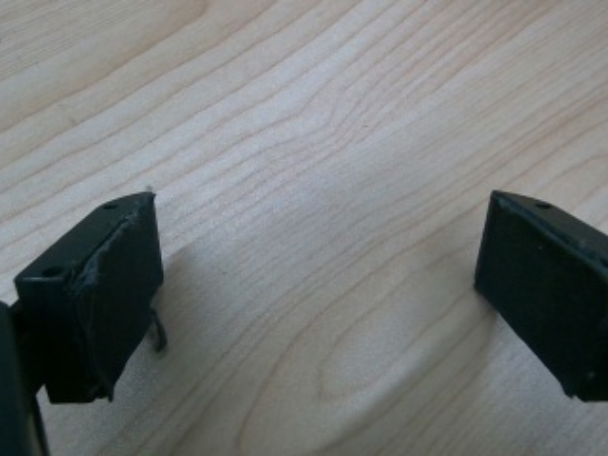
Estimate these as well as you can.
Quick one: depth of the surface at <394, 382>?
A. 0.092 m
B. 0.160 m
A. 0.092 m
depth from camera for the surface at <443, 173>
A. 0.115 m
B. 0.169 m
A. 0.115 m
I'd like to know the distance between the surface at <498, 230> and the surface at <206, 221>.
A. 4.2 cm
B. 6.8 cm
B. 6.8 cm
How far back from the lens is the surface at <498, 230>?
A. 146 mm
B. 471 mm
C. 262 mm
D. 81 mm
D. 81 mm
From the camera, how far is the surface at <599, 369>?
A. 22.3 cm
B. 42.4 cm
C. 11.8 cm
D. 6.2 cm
D. 6.2 cm
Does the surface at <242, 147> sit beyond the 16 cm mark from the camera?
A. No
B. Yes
A. No
